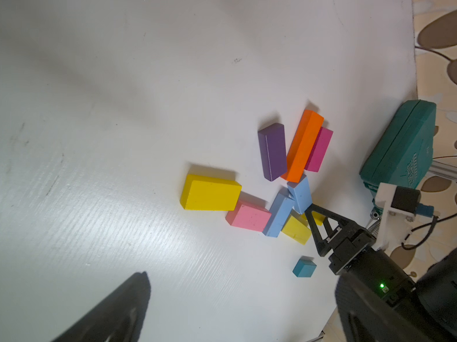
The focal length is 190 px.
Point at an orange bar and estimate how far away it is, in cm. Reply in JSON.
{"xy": [310, 125], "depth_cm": 24.7}
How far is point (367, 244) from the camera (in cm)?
27.2
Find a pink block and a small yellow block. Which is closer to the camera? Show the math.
Pink block: at (250, 216), depth ≈ 24.2 cm
Small yellow block: at (207, 193), depth ≈ 19.3 cm
Depths: 19.3 < 24.2
Answer: small yellow block
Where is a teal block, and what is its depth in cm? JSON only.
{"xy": [304, 268], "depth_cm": 39.1}
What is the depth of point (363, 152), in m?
0.390
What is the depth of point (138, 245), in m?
0.185
